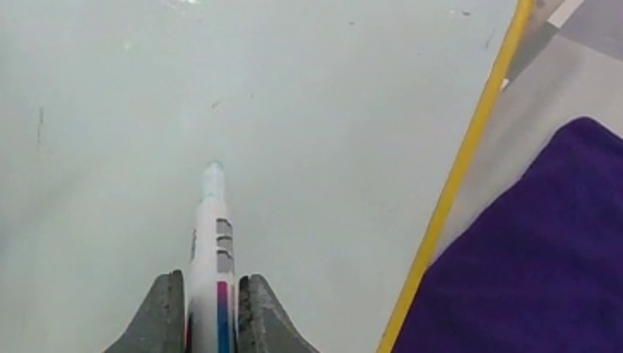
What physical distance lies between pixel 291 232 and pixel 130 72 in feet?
0.34

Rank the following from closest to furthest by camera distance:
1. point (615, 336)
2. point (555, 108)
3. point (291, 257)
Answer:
1. point (291, 257)
2. point (615, 336)
3. point (555, 108)

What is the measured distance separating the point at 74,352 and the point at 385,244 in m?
0.17

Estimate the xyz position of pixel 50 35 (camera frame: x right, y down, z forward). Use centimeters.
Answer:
(-11.9, -6.4, 32.8)

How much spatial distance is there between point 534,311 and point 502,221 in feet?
0.22

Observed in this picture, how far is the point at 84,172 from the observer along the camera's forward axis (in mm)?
343

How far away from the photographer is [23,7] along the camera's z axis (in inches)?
12.82

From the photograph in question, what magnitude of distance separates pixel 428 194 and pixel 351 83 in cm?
5.9

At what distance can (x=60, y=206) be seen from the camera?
0.35 metres

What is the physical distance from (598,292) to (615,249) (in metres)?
0.04

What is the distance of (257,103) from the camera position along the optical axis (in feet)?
1.07

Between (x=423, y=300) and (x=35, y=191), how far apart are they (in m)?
0.25

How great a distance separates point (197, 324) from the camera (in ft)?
0.41

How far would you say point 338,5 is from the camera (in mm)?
314

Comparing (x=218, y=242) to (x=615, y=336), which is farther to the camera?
(x=615, y=336)

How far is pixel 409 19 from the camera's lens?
0.31 m

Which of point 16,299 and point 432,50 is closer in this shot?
point 432,50

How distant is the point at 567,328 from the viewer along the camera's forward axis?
491mm

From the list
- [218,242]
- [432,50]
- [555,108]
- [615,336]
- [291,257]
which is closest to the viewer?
[218,242]

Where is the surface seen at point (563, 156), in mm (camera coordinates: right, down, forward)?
(186, -14, 581)

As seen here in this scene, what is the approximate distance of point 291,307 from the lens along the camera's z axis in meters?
0.35

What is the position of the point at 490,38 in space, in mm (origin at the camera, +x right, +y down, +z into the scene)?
(71, -55, 311)

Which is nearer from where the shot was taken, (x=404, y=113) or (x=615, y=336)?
(x=404, y=113)
